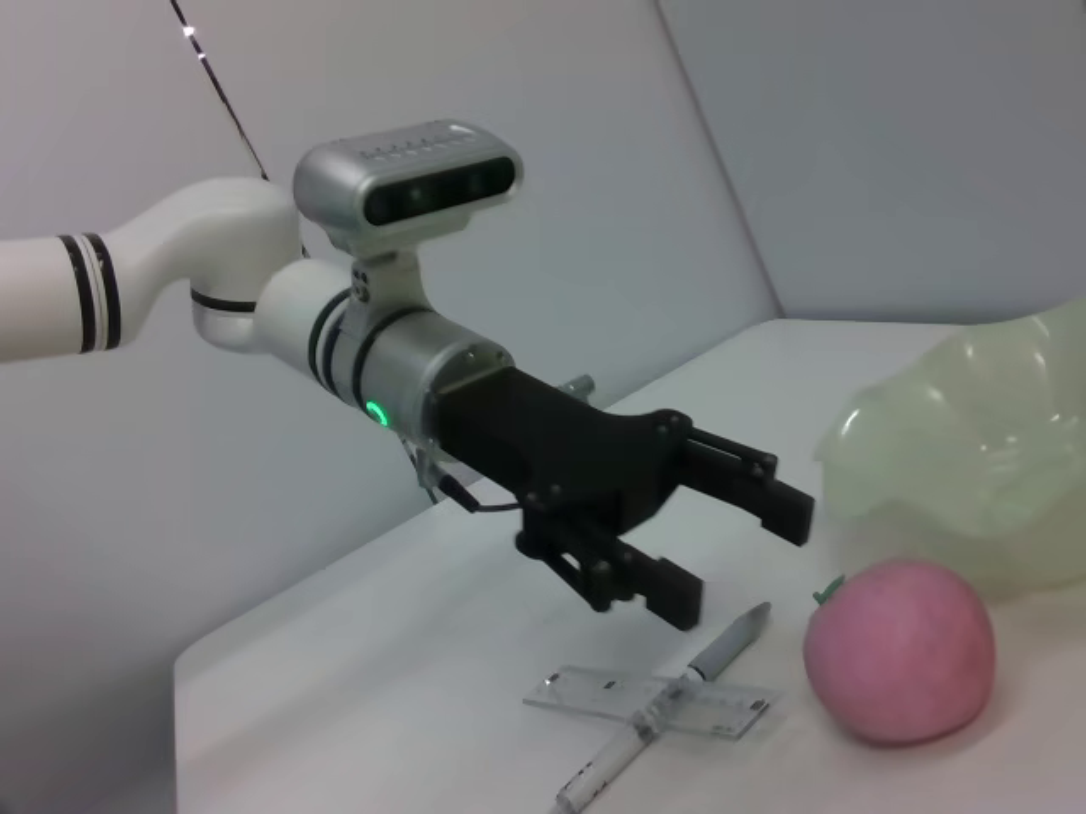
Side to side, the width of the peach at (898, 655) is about 2.6 inches.
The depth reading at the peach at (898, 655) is 13.7 inches.
